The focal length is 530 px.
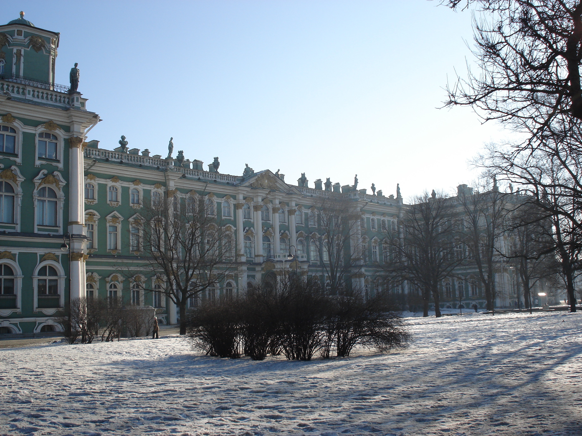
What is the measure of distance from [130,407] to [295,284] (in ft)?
25.2

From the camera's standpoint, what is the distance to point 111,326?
23750 millimetres

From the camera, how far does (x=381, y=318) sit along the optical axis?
14719mm

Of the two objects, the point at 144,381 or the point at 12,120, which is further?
the point at 12,120

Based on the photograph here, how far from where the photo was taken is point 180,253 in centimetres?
4878

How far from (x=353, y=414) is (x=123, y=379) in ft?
18.8

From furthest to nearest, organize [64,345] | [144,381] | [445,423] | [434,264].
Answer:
[434,264] > [64,345] > [144,381] > [445,423]

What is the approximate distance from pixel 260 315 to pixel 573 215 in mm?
11909

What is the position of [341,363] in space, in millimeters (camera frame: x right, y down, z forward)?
(1225, 3525, 12922)

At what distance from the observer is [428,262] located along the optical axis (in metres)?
42.4

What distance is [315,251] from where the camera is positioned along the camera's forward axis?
61.0 meters

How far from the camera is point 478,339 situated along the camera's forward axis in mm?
17688

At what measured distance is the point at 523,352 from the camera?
13.3m

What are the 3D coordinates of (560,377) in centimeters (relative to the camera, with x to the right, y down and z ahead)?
(477, 282, 944)

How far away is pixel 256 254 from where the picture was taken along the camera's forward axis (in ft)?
178

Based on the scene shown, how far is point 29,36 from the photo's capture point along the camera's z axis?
3531 cm

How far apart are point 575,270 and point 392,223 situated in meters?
36.4

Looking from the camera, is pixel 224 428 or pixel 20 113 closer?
pixel 224 428

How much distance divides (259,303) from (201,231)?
2054 cm

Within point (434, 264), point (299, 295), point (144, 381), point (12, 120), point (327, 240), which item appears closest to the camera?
point (144, 381)

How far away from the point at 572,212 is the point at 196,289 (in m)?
23.2

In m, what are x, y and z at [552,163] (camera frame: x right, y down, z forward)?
(9.78, -2.03, 19.94)

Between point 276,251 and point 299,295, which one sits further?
point 276,251
